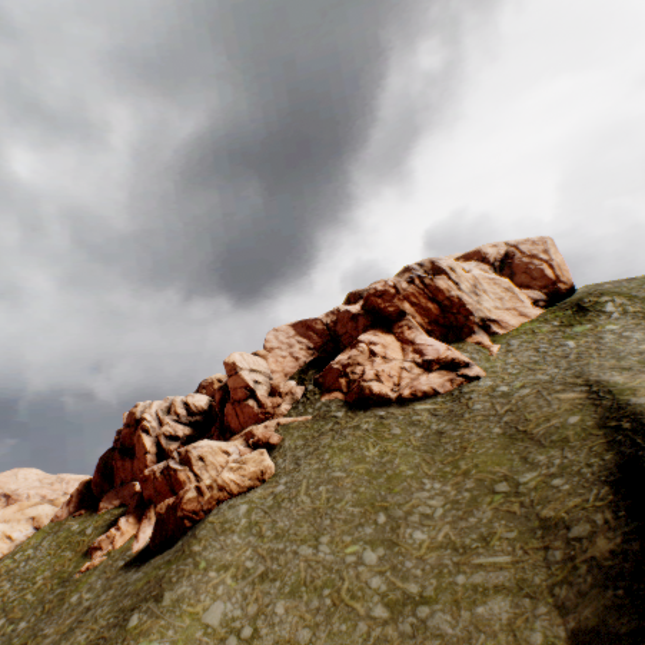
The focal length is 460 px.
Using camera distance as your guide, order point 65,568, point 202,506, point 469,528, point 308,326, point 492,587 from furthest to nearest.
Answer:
1. point 308,326
2. point 65,568
3. point 202,506
4. point 469,528
5. point 492,587

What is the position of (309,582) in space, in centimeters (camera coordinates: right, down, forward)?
(-71, 1416, 2355)

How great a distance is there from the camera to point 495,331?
5163 centimetres

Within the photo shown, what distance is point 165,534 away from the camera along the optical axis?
106 feet

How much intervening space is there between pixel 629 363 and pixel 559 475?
1577 cm

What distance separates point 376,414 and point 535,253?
1262 inches

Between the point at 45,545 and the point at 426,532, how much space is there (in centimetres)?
4327

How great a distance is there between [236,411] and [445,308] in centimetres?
2552

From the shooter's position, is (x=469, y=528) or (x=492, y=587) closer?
(x=492, y=587)

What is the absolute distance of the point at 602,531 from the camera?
19.4m

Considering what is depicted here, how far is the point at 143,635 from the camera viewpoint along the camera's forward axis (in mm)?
21328

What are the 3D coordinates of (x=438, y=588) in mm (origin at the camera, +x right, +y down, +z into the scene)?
(5380, 12532, 21006)

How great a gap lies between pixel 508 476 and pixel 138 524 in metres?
32.8

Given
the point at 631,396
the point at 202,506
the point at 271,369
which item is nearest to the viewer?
the point at 631,396

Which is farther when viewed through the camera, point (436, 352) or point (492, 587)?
point (436, 352)

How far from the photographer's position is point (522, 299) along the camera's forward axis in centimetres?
5483

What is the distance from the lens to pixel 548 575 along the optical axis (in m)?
19.3

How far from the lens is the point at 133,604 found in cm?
2442

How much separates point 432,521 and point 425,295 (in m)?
30.1

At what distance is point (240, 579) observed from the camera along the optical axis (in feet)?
80.6

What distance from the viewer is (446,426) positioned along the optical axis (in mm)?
36439

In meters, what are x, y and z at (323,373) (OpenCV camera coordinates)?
(-0.01, 5.76, 49.29)

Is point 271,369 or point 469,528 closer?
point 469,528
